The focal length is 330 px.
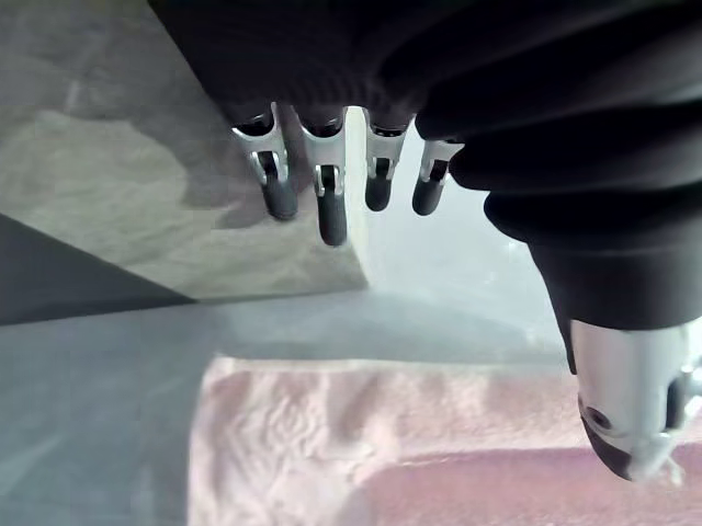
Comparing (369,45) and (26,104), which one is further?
(26,104)

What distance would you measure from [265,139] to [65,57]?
58 mm

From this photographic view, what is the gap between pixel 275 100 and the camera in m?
0.082

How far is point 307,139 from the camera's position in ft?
0.374

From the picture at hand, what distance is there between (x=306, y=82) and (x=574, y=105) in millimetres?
53

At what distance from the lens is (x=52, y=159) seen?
0.127 metres

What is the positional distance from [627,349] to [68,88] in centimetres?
16.4

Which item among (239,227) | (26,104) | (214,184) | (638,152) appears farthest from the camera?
(239,227)

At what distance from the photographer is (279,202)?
135mm

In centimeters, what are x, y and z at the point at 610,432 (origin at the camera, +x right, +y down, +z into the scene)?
(7.1, 4.5, 9.5)

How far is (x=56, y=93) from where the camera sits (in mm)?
101

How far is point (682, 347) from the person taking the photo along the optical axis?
0.214 ft

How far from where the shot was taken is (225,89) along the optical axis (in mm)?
78

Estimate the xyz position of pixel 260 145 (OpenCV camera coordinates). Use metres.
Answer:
(-0.034, -0.043, 0.111)

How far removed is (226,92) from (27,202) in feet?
0.442

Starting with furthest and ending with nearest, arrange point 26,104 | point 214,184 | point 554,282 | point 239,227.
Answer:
point 239,227, point 214,184, point 26,104, point 554,282

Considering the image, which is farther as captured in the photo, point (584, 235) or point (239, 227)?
point (239, 227)

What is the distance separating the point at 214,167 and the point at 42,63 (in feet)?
0.195

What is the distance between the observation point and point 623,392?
75 mm

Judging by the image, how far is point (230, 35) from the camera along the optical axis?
64mm

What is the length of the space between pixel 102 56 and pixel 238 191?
0.070 metres

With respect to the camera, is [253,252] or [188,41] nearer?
[188,41]

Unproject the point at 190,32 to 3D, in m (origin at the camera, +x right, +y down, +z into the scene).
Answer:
(-0.033, -0.047, 0.064)
